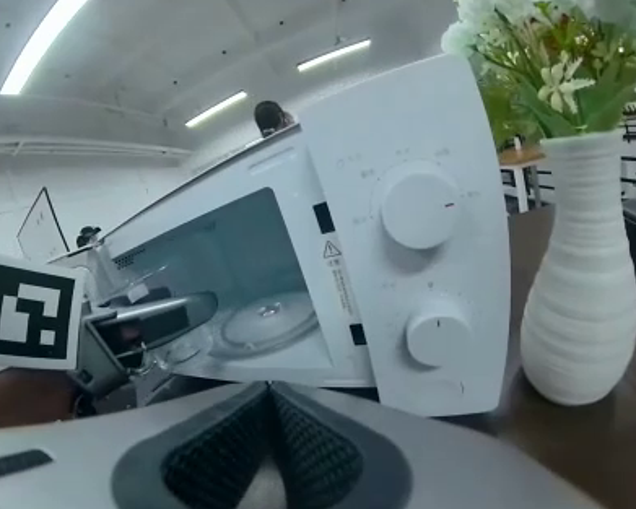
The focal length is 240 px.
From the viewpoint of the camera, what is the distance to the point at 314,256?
0.195 metres

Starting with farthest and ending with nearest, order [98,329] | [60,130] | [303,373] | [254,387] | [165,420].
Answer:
[60,130], [303,373], [98,329], [254,387], [165,420]

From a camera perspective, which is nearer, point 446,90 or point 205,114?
point 446,90

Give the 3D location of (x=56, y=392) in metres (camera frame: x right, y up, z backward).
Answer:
(-0.178, -0.098, -0.097)

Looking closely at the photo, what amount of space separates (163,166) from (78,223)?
8.066 feet

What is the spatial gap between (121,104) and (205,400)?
17.960 ft

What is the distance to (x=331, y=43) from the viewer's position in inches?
163.70

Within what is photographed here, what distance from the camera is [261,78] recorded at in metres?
4.527

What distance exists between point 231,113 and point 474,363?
5937 millimetres

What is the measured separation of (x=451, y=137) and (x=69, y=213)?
440.2cm

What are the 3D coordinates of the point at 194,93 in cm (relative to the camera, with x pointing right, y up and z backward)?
(-242.5, 340.7, -416.9)

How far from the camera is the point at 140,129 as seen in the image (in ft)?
12.078

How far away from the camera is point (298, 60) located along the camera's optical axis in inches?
171.45

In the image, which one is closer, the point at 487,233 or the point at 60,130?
the point at 487,233

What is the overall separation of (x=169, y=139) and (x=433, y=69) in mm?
5929

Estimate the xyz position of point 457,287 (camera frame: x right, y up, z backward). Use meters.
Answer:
(0.082, -0.018, -0.138)

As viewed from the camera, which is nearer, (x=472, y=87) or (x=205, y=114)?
(x=472, y=87)

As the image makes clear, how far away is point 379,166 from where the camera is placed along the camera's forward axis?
0.427 feet

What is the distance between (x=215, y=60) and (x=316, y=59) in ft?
6.001

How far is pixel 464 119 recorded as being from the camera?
0.109 m

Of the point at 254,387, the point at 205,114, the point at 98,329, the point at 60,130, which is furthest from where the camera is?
the point at 205,114

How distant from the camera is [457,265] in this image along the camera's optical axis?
0.441 feet

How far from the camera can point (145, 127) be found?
3805mm
